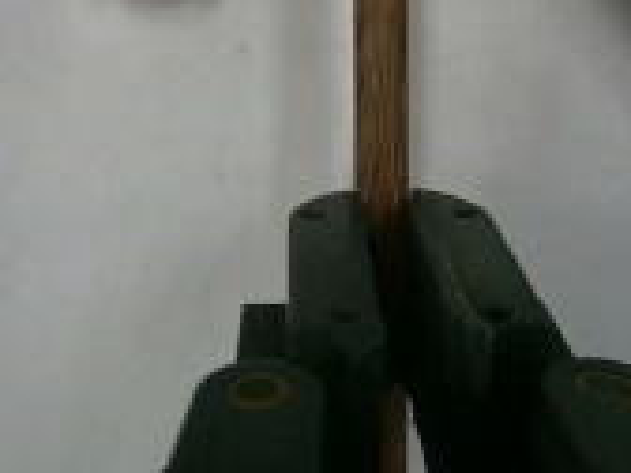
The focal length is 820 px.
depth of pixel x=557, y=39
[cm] Approximately 11.6 cm.
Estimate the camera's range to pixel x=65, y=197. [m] Maybe 0.120 m.
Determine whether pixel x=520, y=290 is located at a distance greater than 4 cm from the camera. Yes
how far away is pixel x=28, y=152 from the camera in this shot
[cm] Roughly 11.9 cm.
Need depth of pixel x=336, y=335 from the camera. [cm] Looks like 7.4 cm.
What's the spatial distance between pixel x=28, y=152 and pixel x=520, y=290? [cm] My estimate is 7.7 cm.
